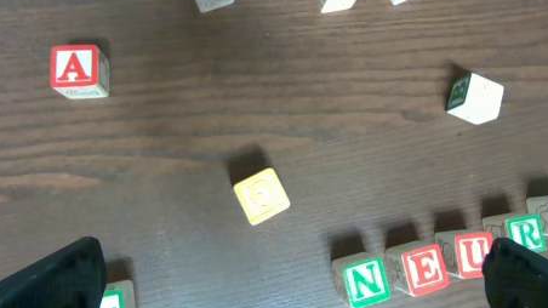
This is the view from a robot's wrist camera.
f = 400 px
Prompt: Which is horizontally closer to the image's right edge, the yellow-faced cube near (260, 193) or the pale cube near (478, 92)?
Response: The pale cube

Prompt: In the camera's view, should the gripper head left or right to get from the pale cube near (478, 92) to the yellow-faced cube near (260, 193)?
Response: Left

